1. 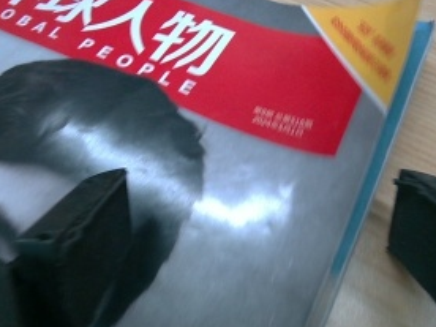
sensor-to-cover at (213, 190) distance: 11.5 centimeters
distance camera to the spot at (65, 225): 6.6 centimeters
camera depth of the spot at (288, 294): 9.9 centimeters
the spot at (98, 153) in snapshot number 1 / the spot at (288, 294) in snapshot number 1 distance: 7.7 centimeters
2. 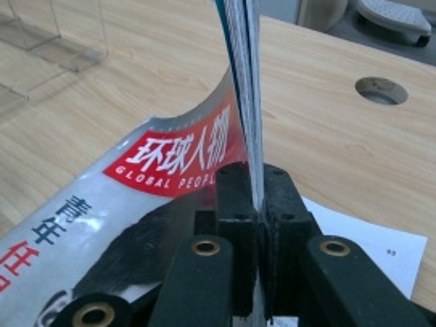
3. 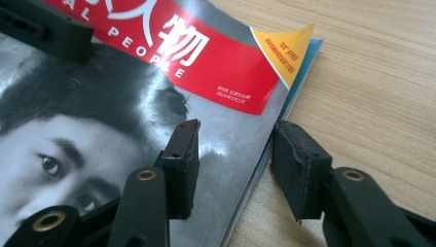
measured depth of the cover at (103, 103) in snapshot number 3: 12.6 centimeters
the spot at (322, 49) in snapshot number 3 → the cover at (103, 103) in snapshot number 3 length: 14.0 centimeters
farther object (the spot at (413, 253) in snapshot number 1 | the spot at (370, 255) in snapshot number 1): the spot at (370, 255) in snapshot number 1
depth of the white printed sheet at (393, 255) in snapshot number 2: 21.1 centimeters
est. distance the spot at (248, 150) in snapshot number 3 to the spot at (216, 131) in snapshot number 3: 1.8 centimeters
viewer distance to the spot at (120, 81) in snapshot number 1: 13.8 centimeters
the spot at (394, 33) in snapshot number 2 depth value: 180.3 centimeters
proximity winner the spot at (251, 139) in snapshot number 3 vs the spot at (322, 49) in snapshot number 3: the spot at (251, 139) in snapshot number 3
